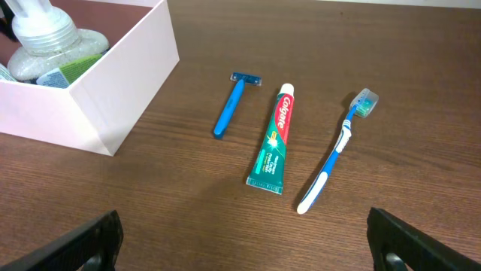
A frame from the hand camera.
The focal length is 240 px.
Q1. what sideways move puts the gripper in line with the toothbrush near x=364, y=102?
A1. right 15.3 cm

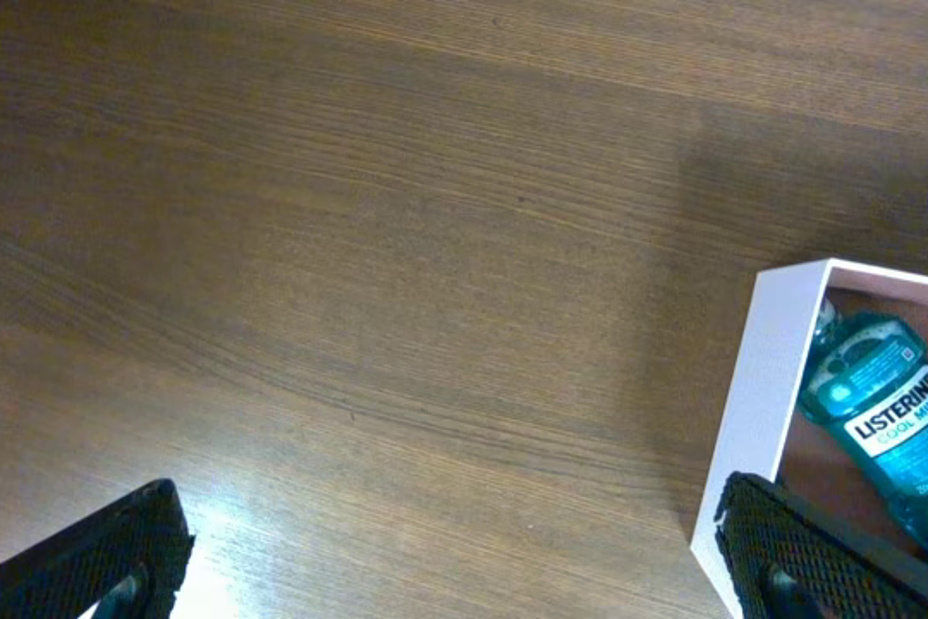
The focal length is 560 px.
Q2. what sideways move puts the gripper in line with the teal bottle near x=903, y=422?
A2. right 25.4 cm

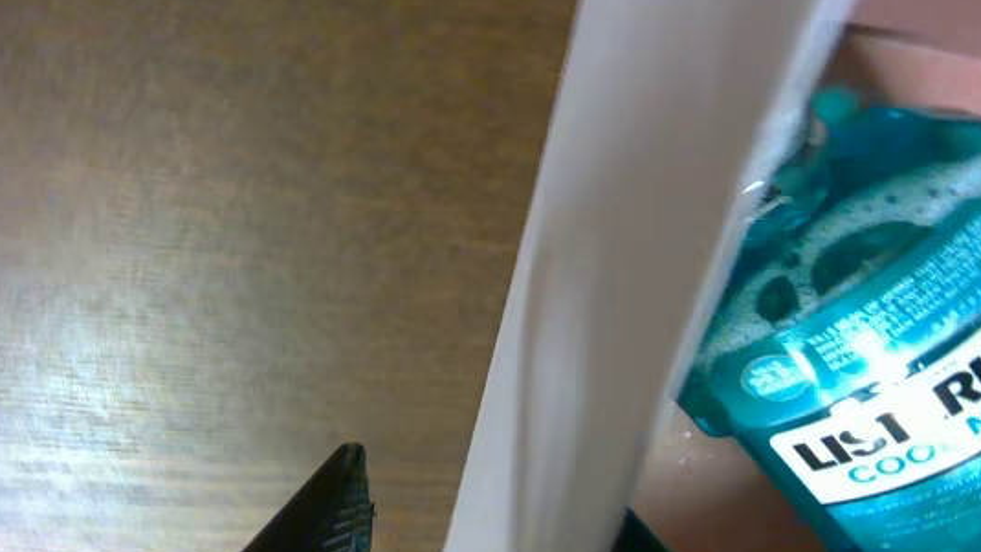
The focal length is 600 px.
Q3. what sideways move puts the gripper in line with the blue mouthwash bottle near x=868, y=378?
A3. right 7.7 cm

